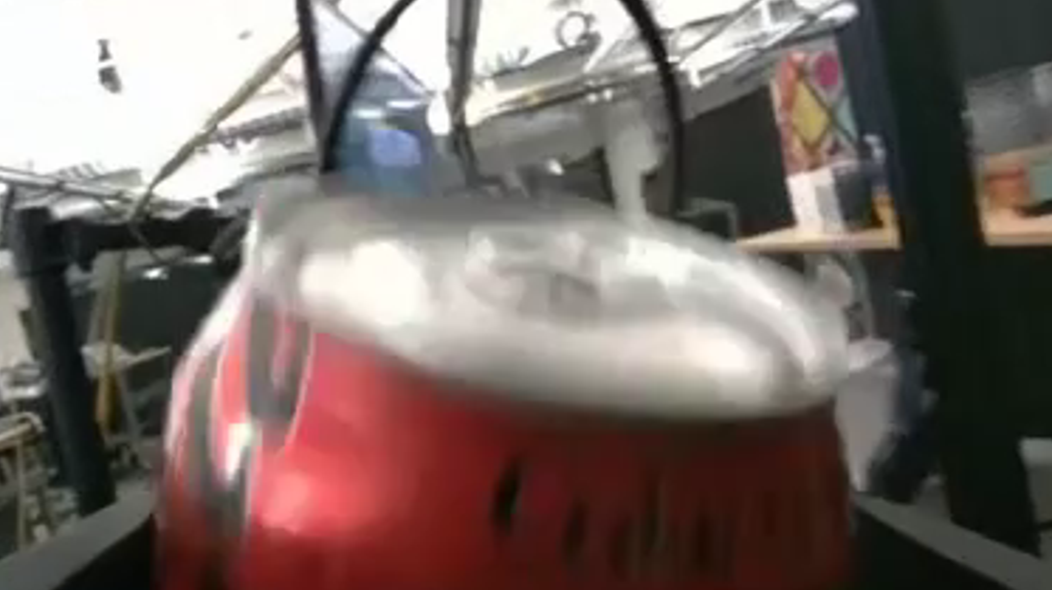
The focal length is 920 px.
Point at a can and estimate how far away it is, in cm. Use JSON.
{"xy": [506, 503], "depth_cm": 7.0}
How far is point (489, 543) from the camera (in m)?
0.070
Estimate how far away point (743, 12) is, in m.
4.197
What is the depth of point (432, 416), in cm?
7.1
